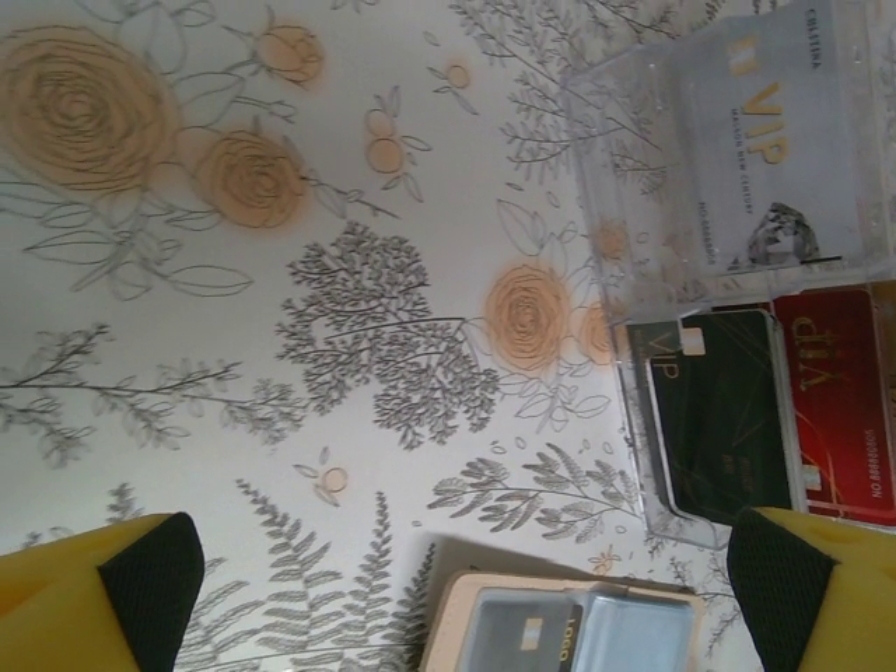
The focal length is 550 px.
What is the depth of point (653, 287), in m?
0.243
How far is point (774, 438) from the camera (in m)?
0.206
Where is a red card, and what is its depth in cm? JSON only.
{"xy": [829, 328], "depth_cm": 19.6}
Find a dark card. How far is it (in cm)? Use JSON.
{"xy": [717, 391], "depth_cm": 21.6}
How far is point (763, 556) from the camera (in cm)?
8.3
